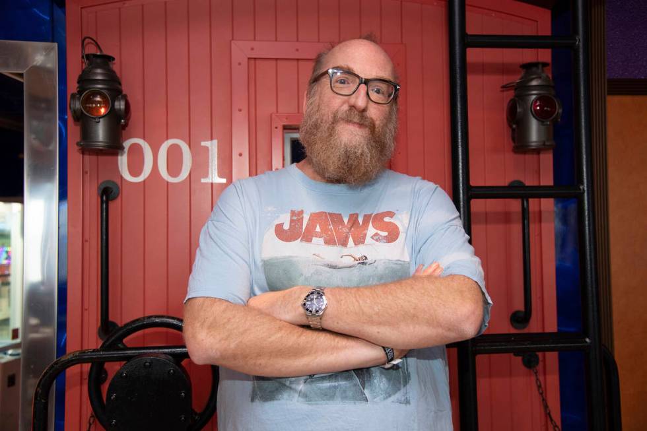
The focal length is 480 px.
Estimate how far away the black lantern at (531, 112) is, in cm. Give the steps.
Endpoints: (525, 62), (541, 151)
Real size ≈ 39.3 cm
Size in the image = √((541 - 525)² + (151 - 62)²) = 90 px
Distance = focal length × real size / size in the image = 480 × 39.3 / 90 = 209.6 cm
